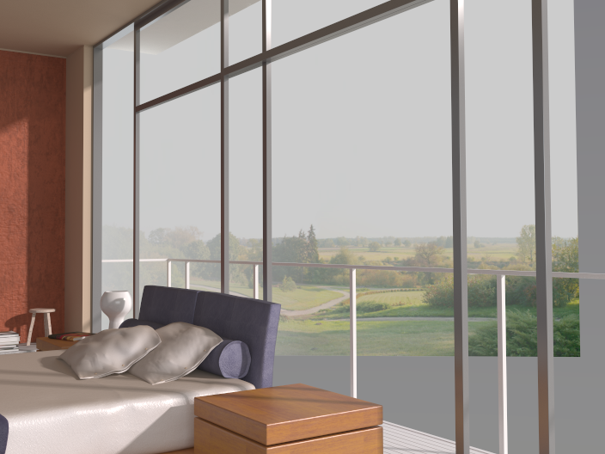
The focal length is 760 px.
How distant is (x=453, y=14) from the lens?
3333mm

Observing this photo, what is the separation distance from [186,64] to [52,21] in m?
18.5

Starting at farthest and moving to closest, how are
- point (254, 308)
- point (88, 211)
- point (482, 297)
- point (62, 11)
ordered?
point (482, 297), point (88, 211), point (62, 11), point (254, 308)

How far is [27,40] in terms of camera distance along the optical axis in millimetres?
7241

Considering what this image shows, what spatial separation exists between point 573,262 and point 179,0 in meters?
19.9

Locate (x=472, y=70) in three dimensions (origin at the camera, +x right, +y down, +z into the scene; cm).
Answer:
(532, -489, 2367)

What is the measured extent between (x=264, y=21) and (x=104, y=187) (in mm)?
21028

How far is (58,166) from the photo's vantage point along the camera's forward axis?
781cm

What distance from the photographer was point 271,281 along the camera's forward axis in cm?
475

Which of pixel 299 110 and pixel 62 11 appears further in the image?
pixel 299 110

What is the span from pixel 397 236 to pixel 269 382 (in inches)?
798

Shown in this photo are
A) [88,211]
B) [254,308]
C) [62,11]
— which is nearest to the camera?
[254,308]

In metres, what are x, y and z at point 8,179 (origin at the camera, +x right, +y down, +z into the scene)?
(-2.88, -0.47, 7.54)

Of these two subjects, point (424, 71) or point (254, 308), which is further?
point (424, 71)

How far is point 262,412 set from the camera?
10.1ft

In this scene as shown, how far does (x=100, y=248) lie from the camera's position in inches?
292

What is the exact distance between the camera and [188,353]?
3.87 metres

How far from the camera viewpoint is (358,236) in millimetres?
23964

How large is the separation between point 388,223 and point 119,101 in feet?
31.4

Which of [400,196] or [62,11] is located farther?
[400,196]

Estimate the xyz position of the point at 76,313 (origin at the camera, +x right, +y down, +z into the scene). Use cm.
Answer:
(-219, 84, 748)

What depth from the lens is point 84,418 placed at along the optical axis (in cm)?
322

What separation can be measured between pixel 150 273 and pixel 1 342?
1783 cm
